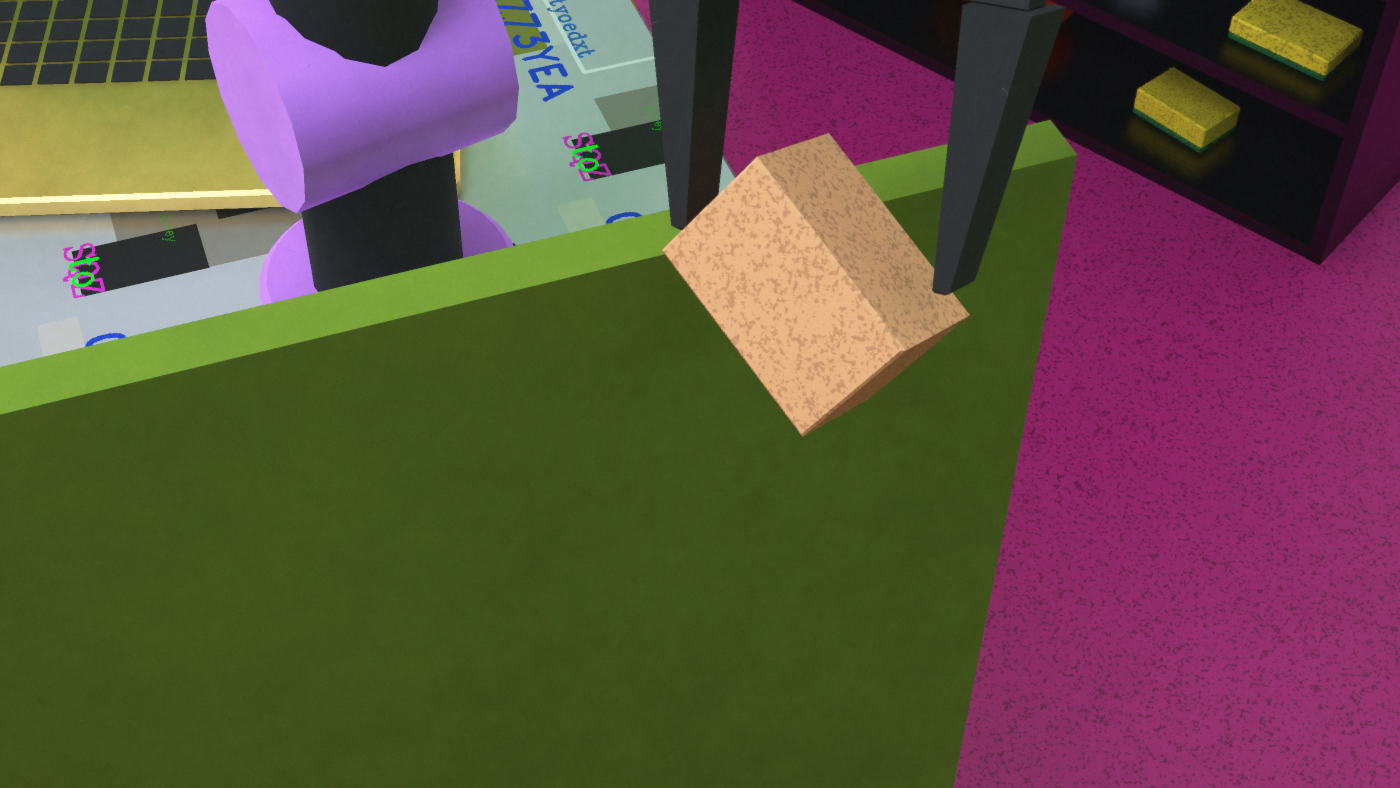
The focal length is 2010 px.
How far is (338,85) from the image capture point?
0.79 m

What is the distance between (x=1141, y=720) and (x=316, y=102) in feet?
3.75

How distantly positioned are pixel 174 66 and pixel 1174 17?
1331mm

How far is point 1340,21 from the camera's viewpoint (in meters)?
2.07

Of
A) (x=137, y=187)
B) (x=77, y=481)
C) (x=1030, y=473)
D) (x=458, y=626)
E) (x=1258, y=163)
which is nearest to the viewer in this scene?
(x=77, y=481)

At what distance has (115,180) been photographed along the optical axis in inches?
39.32

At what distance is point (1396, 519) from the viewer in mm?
1883

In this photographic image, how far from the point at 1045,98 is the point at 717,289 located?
1792 millimetres

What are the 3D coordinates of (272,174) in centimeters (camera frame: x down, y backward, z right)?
(-9.2, -84.0, -17.9)

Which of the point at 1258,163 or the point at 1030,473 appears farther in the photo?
the point at 1258,163

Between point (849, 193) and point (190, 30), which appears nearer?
point (849, 193)

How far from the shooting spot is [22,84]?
1049 millimetres

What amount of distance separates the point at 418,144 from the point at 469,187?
19.1 centimetres

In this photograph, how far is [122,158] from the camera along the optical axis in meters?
1.01

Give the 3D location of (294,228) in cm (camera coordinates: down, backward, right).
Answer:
(-7.8, -94.2, -19.0)

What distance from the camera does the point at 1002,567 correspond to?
183.7 cm

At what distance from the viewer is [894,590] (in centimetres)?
83.4
